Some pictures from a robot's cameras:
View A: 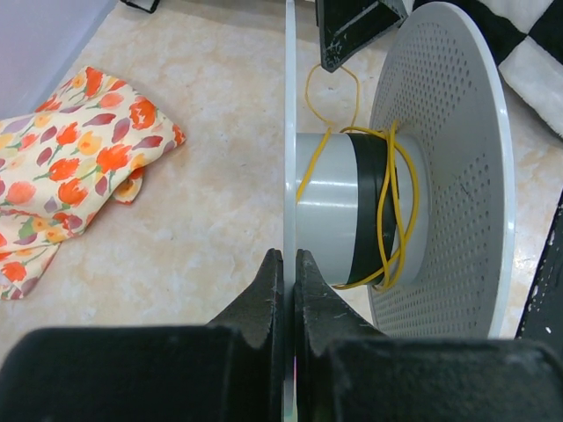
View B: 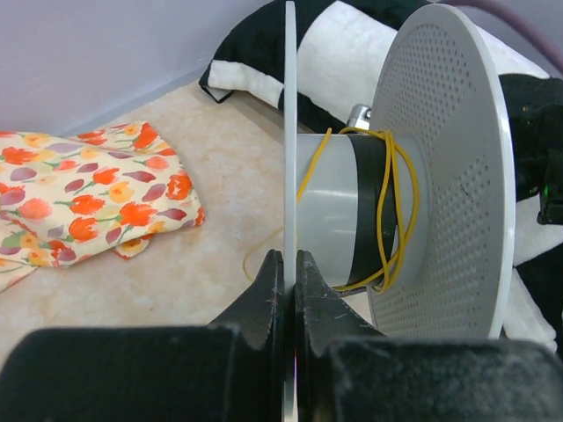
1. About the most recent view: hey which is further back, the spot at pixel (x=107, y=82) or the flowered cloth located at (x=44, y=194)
The spot at pixel (x=107, y=82)
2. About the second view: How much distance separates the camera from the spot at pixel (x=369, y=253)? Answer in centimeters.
17.1 cm
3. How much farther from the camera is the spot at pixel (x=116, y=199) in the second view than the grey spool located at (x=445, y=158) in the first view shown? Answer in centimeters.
34.0 cm
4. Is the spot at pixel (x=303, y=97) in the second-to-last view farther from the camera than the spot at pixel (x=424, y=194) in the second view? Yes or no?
Yes
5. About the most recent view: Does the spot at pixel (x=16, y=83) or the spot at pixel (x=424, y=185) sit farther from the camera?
The spot at pixel (x=16, y=83)
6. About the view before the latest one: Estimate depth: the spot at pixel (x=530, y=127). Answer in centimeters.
44.8 cm
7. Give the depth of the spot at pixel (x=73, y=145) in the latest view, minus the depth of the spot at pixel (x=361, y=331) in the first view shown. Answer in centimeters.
42.3 cm
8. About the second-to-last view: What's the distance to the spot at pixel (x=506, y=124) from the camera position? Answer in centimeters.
10.9 cm
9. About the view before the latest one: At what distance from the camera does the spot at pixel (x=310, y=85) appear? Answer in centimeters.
51.9 cm
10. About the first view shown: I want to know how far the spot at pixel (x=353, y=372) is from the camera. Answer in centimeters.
3.1 cm
